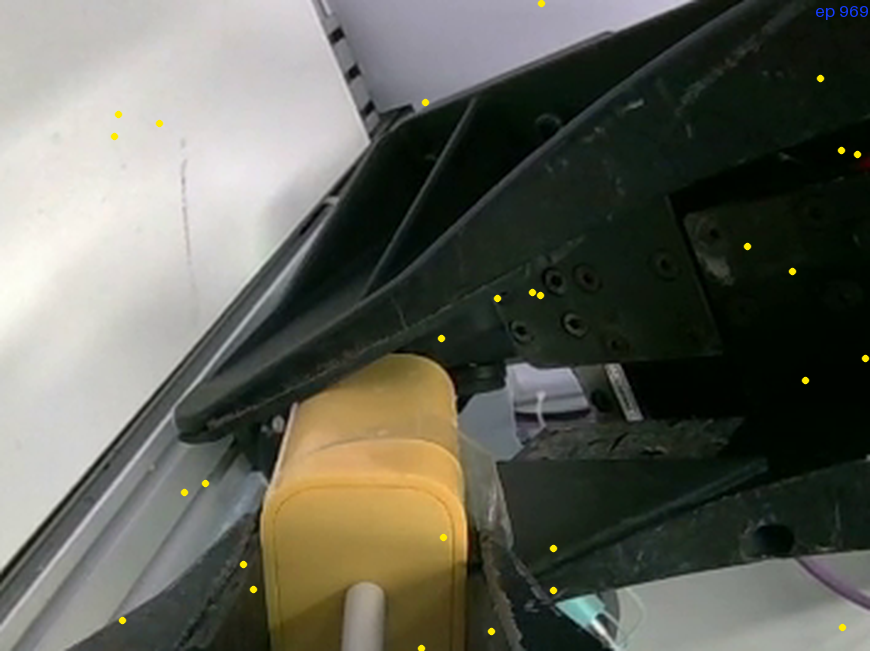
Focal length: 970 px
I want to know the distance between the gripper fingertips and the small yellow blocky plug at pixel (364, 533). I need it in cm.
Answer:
2.3 centimetres.
